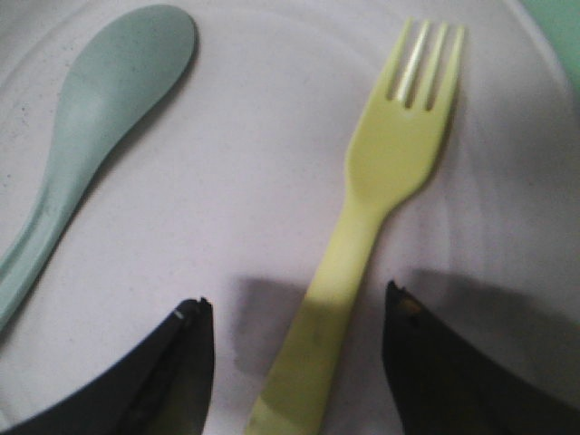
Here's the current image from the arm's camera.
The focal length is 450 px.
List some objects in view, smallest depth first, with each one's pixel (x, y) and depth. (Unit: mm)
- yellow fork: [393, 149]; 130 mm
- teal spoon: [135, 60]; 145 mm
- white plate: [229, 194]; 147 mm

